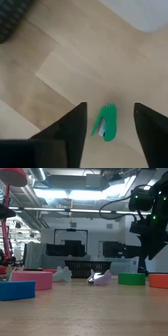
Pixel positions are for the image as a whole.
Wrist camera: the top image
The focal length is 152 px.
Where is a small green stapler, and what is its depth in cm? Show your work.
Pixel: (105, 122)
Opposite edges: (102, 136), (113, 104)
Apparent span = √((113 - 102)² + (136 - 104)²) = 34 px
Actual span ≈ 3.9 cm
Depth = focal length · actual span / apparent span = 152 · 3.9 / 34 = 17.4 cm
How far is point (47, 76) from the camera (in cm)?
17.7
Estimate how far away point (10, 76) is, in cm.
17.8
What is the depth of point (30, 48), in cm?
17.7
